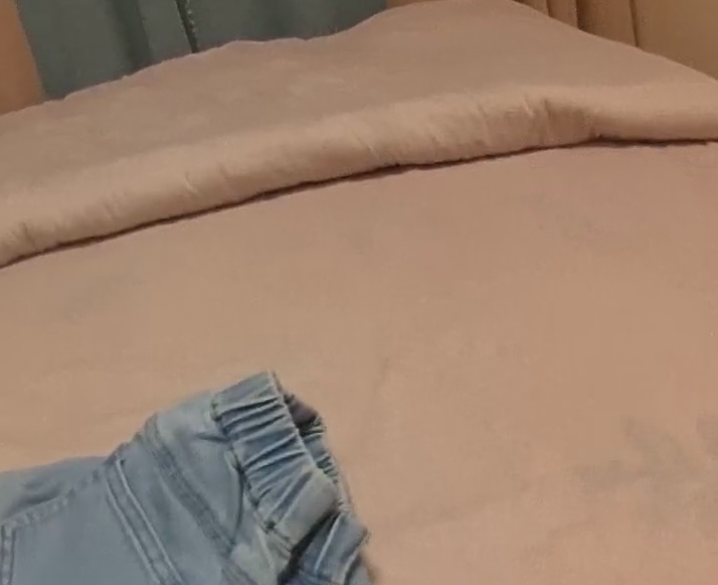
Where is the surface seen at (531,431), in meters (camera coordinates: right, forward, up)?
(0.097, 0.327, -0.072)

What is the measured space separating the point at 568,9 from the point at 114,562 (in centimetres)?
160.3

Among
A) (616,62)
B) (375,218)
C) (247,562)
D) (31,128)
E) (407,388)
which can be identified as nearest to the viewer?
(247,562)

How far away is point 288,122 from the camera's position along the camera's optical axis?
697 mm

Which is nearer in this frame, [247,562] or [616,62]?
[247,562]

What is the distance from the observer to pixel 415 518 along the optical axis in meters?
0.28

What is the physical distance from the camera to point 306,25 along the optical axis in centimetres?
132.1

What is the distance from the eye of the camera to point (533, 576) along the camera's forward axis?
0.809ft

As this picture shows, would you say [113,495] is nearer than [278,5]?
Yes

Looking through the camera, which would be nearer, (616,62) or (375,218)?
(375,218)

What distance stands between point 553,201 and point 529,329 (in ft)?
0.75

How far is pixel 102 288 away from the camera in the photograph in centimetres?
55.9

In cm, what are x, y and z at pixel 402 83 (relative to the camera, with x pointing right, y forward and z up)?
(6.9, 83.6, 29.4)

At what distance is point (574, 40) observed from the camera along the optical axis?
3.257 ft

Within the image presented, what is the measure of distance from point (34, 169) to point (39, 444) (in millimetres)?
545

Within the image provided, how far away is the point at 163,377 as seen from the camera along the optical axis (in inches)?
16.34

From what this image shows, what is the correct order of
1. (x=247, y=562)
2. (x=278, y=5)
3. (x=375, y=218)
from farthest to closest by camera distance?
(x=278, y=5), (x=375, y=218), (x=247, y=562)

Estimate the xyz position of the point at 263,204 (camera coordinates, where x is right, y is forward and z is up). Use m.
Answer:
(-0.101, 0.671, 0.097)

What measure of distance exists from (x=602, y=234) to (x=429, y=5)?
964 millimetres

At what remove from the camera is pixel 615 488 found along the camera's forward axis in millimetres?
284

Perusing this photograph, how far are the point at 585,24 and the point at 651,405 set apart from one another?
144.8cm

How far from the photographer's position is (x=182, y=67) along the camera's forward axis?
1.19 metres

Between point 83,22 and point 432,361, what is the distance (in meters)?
1.23
